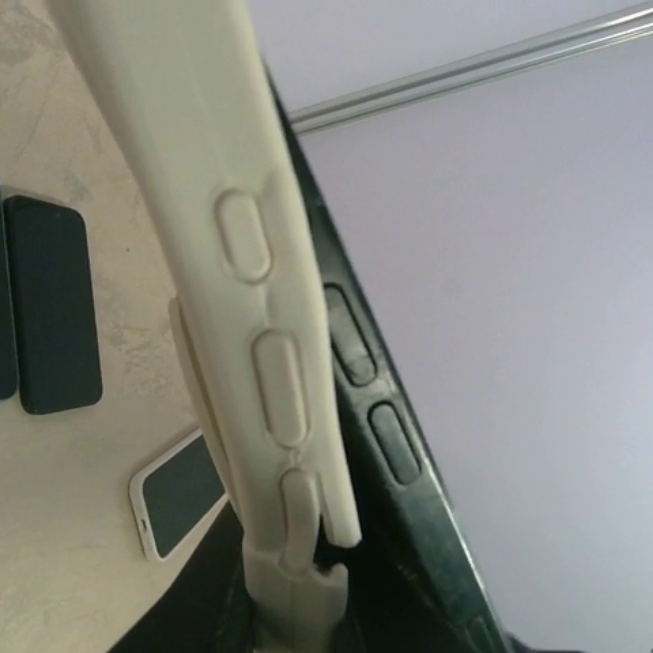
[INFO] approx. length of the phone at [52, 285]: 14.6 centimetres
